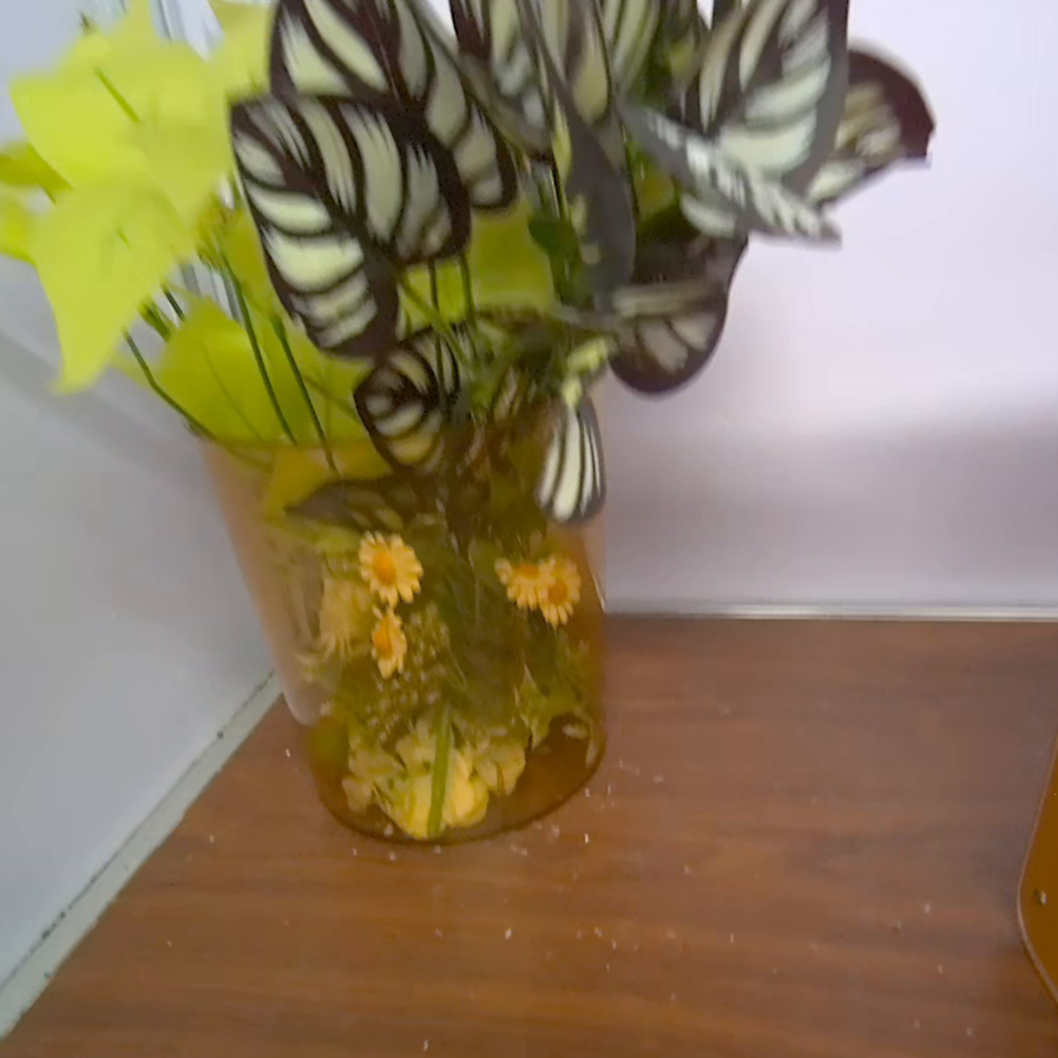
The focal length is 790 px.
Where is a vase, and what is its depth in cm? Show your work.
Pixel: (427, 597)
Opposite edges: (400, 474), (424, 841)
Size in the image = √((424 - 400)² + (841 - 474)²) = 368 px
Physical size ≈ 14.8 cm
Distance from the camera = focal length × physical size / size in the image = 790 × 14.8 / 368 = 31.8 cm
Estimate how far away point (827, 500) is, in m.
0.487
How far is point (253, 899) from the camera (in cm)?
33.2
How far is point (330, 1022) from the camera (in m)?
0.279
